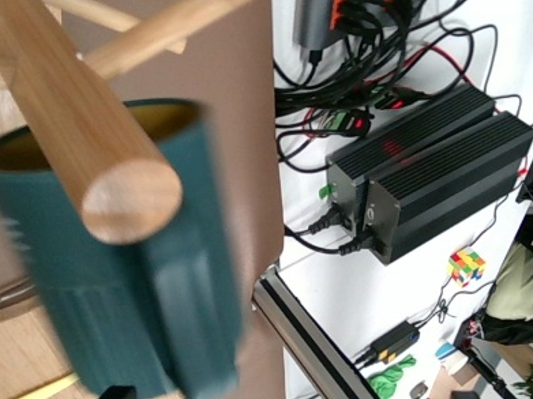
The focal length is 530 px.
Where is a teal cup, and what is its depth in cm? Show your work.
Pixel: (146, 312)
Endpoints: (35, 285), (224, 237)
Apparent size = √((224 - 35)² + (285 - 237)²) = 195 px
Real size ≈ 5.9 cm
Distance from the camera = focal length · real size / apparent size = 530 · 5.9 / 195 = 16.0 cm
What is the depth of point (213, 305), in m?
0.163
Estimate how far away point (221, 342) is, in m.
0.174
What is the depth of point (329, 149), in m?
0.652
